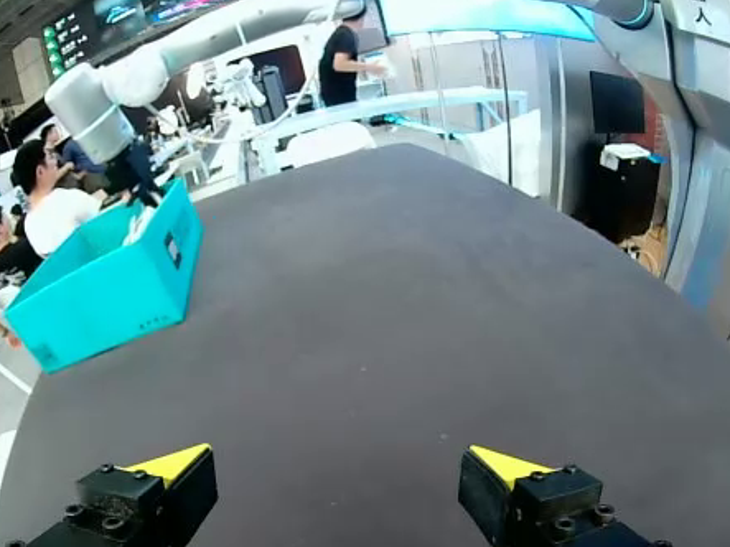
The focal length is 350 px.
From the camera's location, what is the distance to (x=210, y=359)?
0.372m

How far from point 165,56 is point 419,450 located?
25.49 inches

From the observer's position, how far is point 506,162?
1.958 meters

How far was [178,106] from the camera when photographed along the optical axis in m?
5.016

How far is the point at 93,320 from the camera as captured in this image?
38.7cm

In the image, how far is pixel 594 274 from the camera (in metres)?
0.397

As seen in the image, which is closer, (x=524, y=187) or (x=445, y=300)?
(x=445, y=300)

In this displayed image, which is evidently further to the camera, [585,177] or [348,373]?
[585,177]

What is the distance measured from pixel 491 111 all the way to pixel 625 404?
121.54 inches

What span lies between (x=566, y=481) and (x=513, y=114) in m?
2.823

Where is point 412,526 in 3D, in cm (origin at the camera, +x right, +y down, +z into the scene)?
(3.7, 17.3, 19.4)

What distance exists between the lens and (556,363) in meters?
0.295

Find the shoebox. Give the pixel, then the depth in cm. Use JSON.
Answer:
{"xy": [116, 287], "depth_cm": 38.3}

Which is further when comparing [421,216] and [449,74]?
[449,74]

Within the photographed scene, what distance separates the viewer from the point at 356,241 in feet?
1.813

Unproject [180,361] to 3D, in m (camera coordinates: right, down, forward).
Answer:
(-0.227, 0.104, 0.376)

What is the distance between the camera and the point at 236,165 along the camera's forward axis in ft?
8.923

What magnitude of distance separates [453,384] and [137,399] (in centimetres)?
35.5
